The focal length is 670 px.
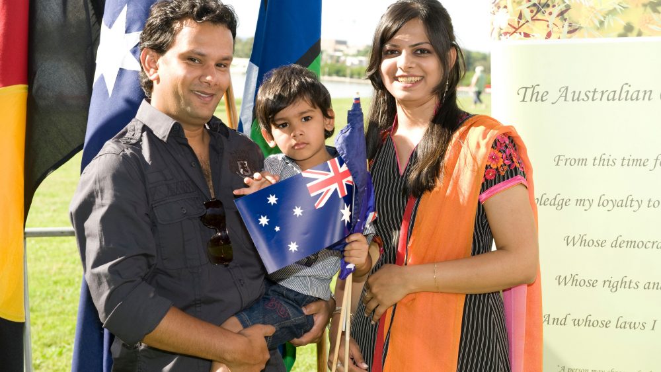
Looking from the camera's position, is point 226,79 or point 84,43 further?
point 84,43

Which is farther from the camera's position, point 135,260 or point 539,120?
point 539,120

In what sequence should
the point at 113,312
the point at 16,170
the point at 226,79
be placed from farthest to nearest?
the point at 16,170, the point at 226,79, the point at 113,312

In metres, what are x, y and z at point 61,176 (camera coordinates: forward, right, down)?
(15.16, -6.10, -0.21)

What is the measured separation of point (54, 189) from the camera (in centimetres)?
1342

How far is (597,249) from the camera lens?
3.53m

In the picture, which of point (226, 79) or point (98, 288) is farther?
point (226, 79)

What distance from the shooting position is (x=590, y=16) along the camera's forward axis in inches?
135

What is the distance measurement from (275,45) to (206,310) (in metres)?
1.73

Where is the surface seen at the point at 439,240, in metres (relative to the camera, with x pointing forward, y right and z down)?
(2.67, 0.43, 0.22)

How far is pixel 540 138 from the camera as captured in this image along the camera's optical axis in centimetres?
353

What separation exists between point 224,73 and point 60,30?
1309 mm

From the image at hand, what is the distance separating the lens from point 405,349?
2736 millimetres

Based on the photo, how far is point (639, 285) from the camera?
137 inches

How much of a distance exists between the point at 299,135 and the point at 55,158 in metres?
1.44

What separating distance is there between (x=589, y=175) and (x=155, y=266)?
7.60ft

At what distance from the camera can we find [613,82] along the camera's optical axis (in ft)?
11.2

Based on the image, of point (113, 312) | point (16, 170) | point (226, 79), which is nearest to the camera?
point (113, 312)

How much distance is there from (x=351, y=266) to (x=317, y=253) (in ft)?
1.13

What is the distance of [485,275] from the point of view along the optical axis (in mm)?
2531

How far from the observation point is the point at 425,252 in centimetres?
270

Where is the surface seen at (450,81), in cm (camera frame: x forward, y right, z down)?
(280, 50, -44)

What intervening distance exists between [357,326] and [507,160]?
974 mm
